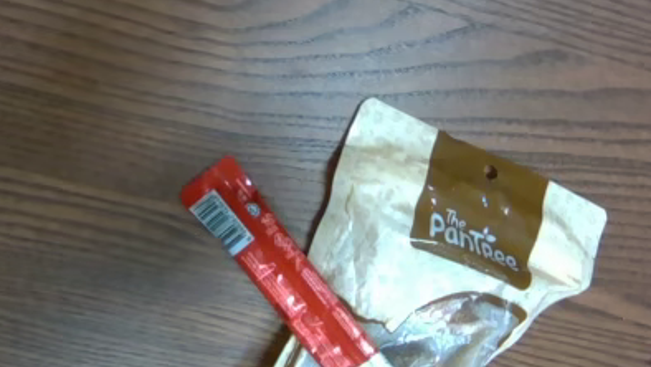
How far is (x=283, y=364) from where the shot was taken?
277 millimetres

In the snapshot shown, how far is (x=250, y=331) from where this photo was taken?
28.8 centimetres

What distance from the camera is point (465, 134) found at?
0.959ft

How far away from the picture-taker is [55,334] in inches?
10.53

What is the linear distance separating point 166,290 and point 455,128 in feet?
0.572

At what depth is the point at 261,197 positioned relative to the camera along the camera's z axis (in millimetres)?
276

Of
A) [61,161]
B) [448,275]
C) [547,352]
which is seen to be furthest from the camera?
[547,352]

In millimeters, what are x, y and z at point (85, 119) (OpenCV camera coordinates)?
(-117, -31, 253)

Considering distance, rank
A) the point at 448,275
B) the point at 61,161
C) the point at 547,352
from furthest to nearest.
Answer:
the point at 547,352 > the point at 448,275 > the point at 61,161

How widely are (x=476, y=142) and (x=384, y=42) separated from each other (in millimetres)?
73

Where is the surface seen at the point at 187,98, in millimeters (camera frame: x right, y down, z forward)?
(-68, -42, 261)

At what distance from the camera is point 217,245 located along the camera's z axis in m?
0.276

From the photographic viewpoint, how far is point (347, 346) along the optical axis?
0.271 meters

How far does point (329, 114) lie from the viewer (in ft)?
0.908

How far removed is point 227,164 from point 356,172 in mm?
64

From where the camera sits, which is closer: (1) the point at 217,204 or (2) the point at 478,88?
(1) the point at 217,204

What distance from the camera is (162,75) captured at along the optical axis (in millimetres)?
257

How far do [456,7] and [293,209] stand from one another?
5.13 inches

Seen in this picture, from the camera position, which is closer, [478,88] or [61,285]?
[61,285]

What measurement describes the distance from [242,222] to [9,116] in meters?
0.123

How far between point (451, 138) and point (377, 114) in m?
0.043

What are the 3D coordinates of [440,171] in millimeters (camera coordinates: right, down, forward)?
(58, -6, 281)

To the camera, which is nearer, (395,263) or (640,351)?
(395,263)
